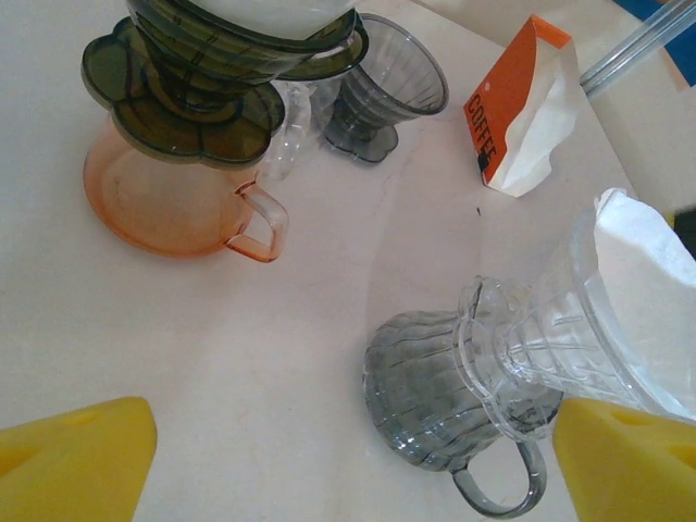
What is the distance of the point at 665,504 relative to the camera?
0.206ft

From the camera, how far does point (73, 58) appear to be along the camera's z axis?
295 millimetres

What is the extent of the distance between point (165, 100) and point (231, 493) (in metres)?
0.20

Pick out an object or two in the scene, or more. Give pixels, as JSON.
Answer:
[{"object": "ribbed clear dripper", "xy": [554, 326]}, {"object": "smoky glass server", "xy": [430, 392]}]

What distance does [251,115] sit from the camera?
227 millimetres

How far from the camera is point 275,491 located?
241mm

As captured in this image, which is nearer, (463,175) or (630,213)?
(630,213)

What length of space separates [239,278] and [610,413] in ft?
0.79

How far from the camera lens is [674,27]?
729 mm

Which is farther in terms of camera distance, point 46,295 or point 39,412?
point 46,295

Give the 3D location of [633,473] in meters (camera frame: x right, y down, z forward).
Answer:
(0.046, 0.035, 0.069)

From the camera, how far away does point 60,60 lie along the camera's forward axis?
0.29m

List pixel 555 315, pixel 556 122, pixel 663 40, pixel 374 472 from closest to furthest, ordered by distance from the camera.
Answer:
pixel 555 315, pixel 374 472, pixel 556 122, pixel 663 40

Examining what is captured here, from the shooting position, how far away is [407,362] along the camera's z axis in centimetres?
26.5

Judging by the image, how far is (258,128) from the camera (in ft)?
0.74

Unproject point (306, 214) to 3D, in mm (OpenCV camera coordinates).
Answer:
(-34, -36, 339)

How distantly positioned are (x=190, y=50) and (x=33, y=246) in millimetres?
153

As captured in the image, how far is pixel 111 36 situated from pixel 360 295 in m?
0.22
